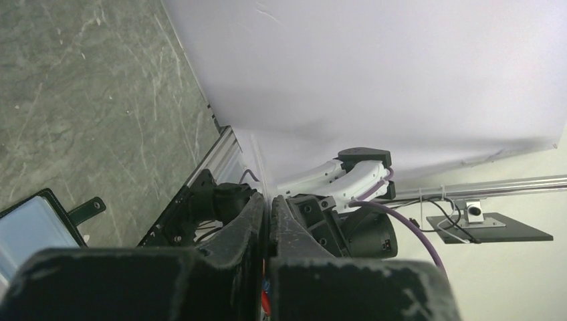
farther from camera: the point at (487, 34) or the point at (84, 144)? Answer in a sentence. -> The farther one is the point at (487, 34).
farther from camera: the point at (528, 159) or the point at (398, 69)? Answer in a sentence. -> The farther one is the point at (528, 159).
farther from camera: the point at (154, 300) or the point at (469, 60)? Answer in a sentence. -> The farther one is the point at (469, 60).
Estimate how far the point at (528, 159) lies from the point at (487, 34) in the physical scene. Tell me briefly. -> 0.426 metres
